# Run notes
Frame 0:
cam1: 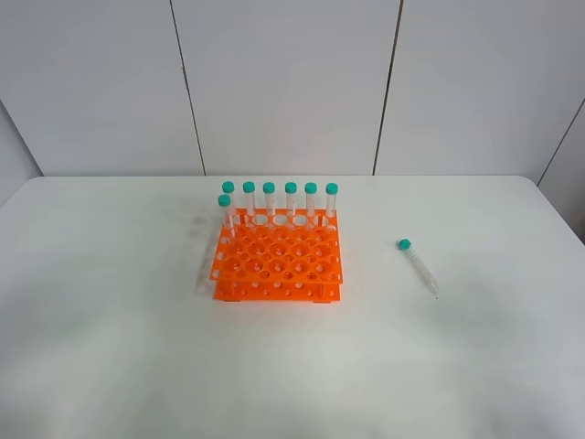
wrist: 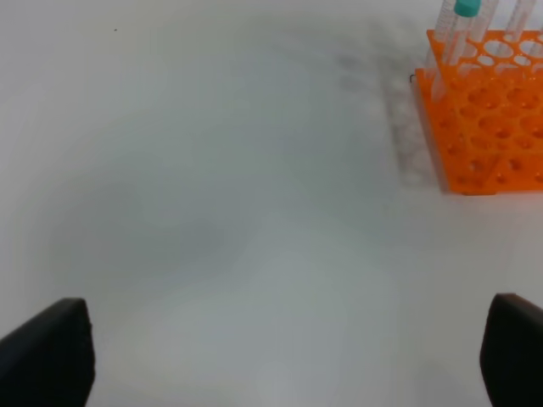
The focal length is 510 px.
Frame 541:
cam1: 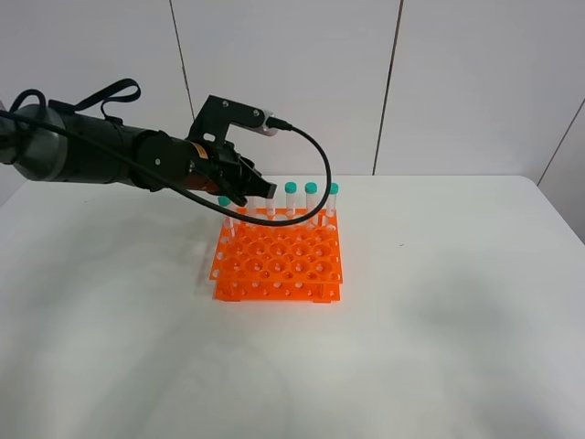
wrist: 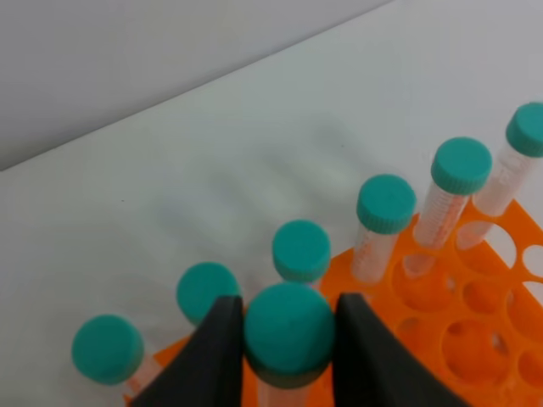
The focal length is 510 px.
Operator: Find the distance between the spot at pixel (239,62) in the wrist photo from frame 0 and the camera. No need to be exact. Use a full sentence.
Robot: Looking through the camera, the spot at pixel (239,62) in the wrist photo from frame 0 is about 60cm away.
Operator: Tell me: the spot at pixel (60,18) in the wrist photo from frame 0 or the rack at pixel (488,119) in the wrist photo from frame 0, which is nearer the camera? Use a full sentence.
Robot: Looking at the spot at pixel (60,18) in the wrist photo from frame 0 and the rack at pixel (488,119) in the wrist photo from frame 0, what sits nearer the lens is the rack at pixel (488,119) in the wrist photo from frame 0.
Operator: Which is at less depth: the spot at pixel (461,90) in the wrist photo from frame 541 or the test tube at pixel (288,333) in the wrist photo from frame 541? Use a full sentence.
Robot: Of the spot at pixel (461,90) in the wrist photo from frame 541 and the test tube at pixel (288,333) in the wrist photo from frame 541, the one in front from the camera's view is the test tube at pixel (288,333) in the wrist photo from frame 541.
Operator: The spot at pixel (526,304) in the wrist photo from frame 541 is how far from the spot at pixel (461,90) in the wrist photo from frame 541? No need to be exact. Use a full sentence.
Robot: The real-world distance between the spot at pixel (461,90) in the wrist photo from frame 541 and the spot at pixel (526,304) in the wrist photo from frame 541 is approximately 18cm.
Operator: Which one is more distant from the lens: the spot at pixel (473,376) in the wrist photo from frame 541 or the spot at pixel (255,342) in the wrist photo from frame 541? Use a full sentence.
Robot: Of the spot at pixel (473,376) in the wrist photo from frame 541 and the spot at pixel (255,342) in the wrist photo from frame 541, the camera is farther from the spot at pixel (473,376) in the wrist photo from frame 541.
